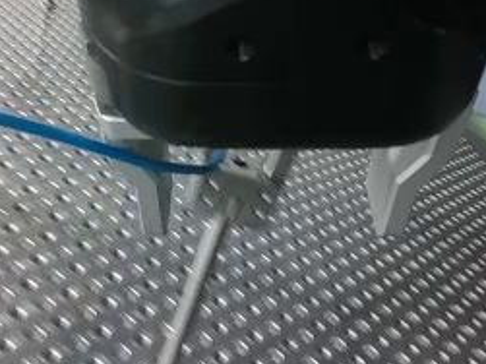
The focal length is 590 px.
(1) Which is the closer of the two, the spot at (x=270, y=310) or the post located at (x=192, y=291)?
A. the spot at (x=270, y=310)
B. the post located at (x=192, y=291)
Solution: B
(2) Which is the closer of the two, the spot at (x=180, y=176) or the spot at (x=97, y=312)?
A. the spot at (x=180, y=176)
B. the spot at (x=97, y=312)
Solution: B
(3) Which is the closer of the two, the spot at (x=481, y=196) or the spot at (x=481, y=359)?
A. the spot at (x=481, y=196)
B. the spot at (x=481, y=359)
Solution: B
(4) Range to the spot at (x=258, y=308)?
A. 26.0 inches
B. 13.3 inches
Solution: B
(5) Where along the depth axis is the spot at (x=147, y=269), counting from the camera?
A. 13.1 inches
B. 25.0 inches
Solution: A
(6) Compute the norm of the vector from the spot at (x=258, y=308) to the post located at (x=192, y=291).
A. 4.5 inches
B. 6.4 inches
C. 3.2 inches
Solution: A
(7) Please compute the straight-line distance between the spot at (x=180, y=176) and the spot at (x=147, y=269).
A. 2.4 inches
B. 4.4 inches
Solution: B
